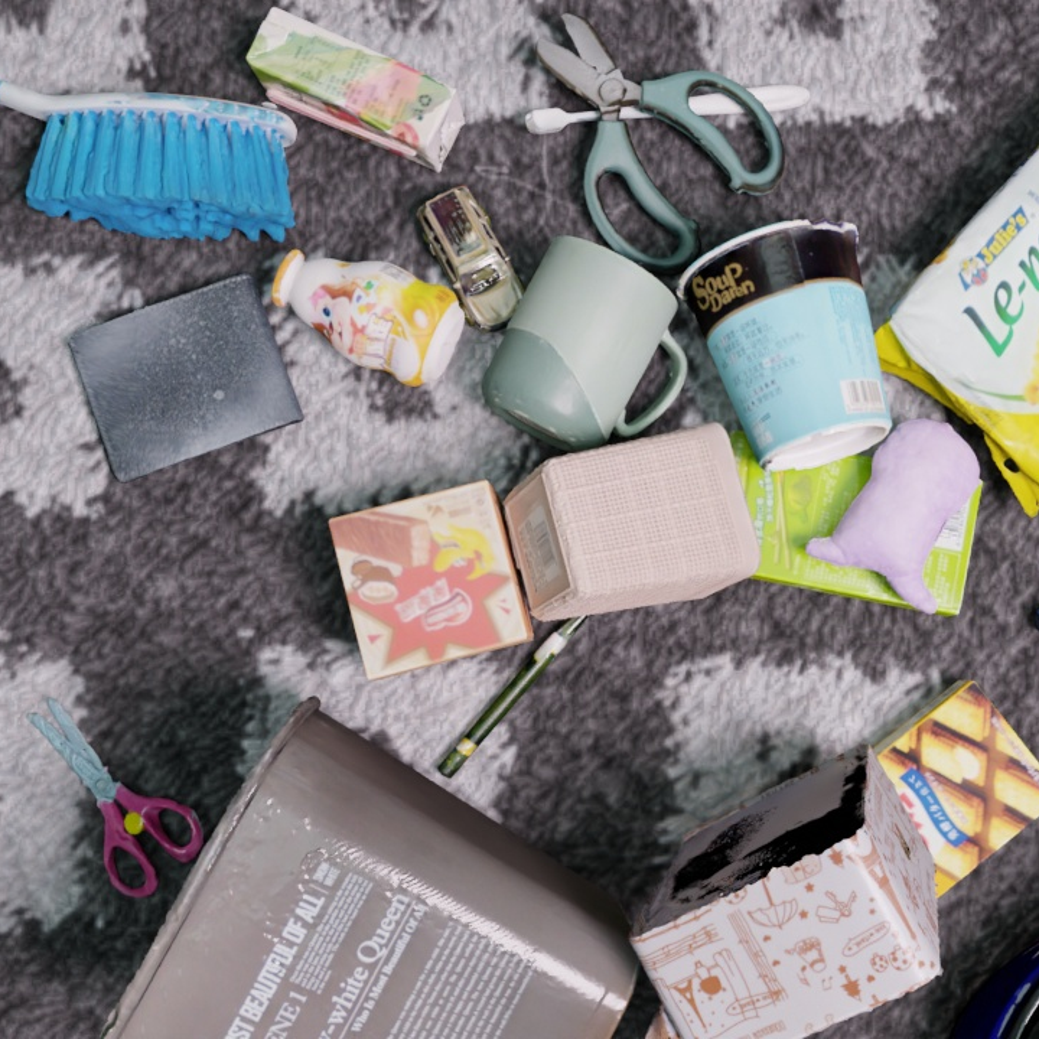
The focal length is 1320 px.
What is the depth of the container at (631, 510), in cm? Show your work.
Edge pixels: (514, 552), (747, 502)
Real size ≈ 13.4 cm
Size in the image = √((747 - 514)² + (552 - 502)²) = 238 px
Distance from the camera = focal length × real size / size in the image = 1320 × 13.4 / 238 = 74.3 cm
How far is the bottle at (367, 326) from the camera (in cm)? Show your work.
Edge pixels: (274, 272), (455, 348)
Real size ≈ 11.7 cm
Size in the image = √((455 - 274)² + (348 - 272)²) = 196 px
Distance from the camera = focal length × real size / size in the image = 1320 × 11.7 / 196 = 78.8 cm
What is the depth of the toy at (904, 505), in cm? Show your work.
Edge pixels: (947, 423), (872, 571)
Real size ≈ 9.7 cm
Size in the image = √((947 - 872)² + (571 - 423)²) = 166 px
Distance from the camera = focal length × real size / size in the image = 1320 × 9.7 / 166 = 77.1 cm
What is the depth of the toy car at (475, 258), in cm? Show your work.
Edge pixels: (436, 195), (506, 325)
Real size ≈ 9.0 cm
Size in the image = √((506 - 436)² + (325 - 195)²) = 148 px
Distance from the camera = focal length × real size / size in the image = 1320 × 9.0 / 148 = 80.3 cm
